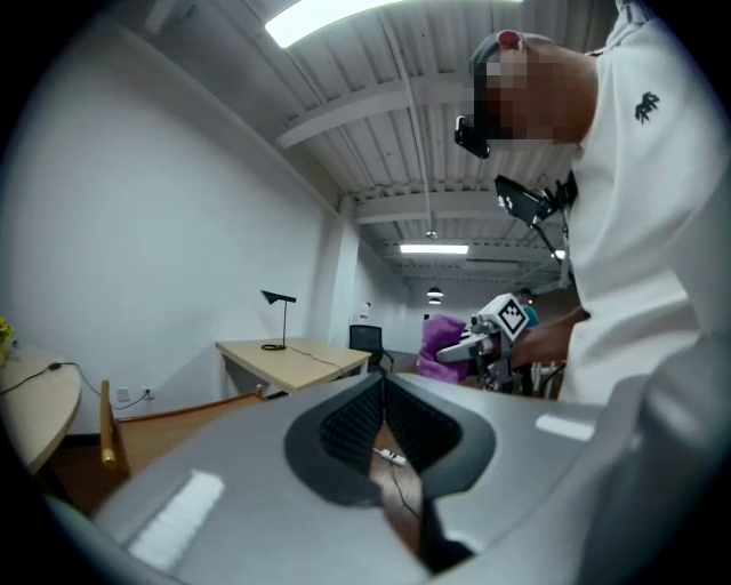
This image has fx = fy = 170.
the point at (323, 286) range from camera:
2.1 m
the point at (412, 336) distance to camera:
4.6 m
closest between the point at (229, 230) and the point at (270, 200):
the point at (229, 230)
